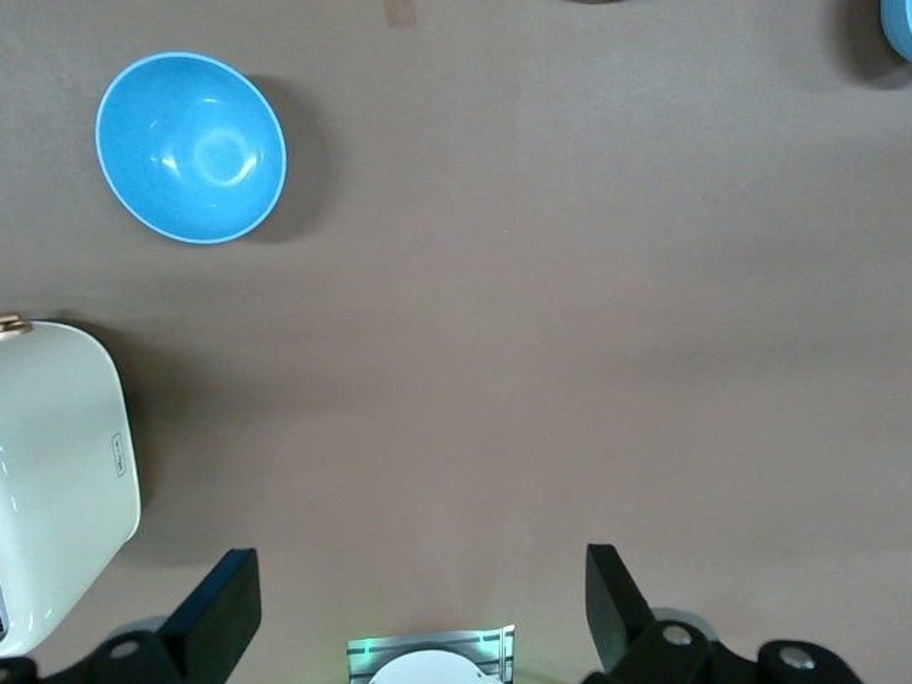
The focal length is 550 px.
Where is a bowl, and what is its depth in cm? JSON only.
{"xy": [188, 134], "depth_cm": 44.5}
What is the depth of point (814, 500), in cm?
62.9
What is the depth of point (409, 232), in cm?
49.3
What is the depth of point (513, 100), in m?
0.468
